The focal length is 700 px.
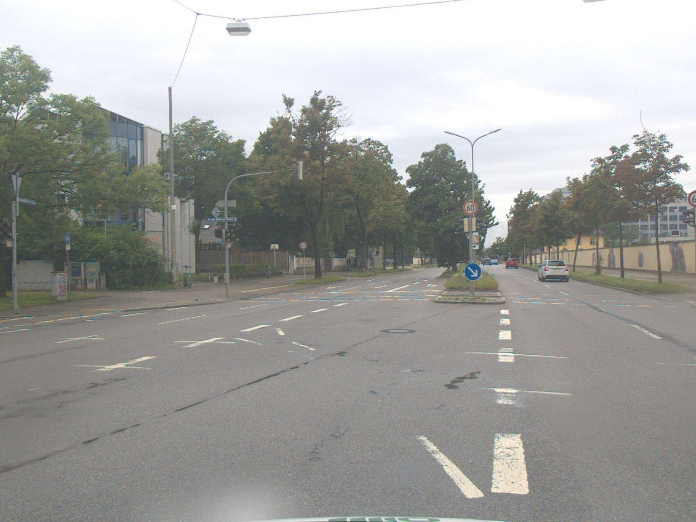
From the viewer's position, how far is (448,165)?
6099 centimetres

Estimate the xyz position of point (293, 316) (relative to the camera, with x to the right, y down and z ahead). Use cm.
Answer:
(-155, 151, 1996)

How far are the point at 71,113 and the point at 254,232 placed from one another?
42.1m

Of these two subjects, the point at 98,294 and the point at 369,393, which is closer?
the point at 369,393

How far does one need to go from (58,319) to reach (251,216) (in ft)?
155

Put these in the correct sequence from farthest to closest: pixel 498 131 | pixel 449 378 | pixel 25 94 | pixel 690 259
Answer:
pixel 498 131 → pixel 690 259 → pixel 25 94 → pixel 449 378

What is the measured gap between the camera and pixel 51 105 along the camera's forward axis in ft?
92.6

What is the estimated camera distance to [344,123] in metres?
51.8

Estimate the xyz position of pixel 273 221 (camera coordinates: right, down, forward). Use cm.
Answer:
(-733, -371, 6926)

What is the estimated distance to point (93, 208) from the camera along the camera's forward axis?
116 ft

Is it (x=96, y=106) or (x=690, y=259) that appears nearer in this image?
(x=96, y=106)

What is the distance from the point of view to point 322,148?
2034 inches

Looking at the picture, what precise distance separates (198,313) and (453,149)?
146 feet

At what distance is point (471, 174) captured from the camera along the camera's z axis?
203 feet

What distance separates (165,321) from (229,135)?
3224 cm

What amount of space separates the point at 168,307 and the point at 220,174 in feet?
81.8

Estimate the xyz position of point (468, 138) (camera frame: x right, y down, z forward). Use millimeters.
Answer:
(8737, -8439, 50920)

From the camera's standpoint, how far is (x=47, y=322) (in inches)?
845

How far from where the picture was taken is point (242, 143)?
191ft

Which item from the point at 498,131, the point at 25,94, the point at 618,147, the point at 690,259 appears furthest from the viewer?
the point at 498,131

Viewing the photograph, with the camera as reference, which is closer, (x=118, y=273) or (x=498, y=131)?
(x=118, y=273)

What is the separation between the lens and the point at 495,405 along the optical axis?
7.42 m

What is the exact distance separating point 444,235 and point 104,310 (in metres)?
37.0
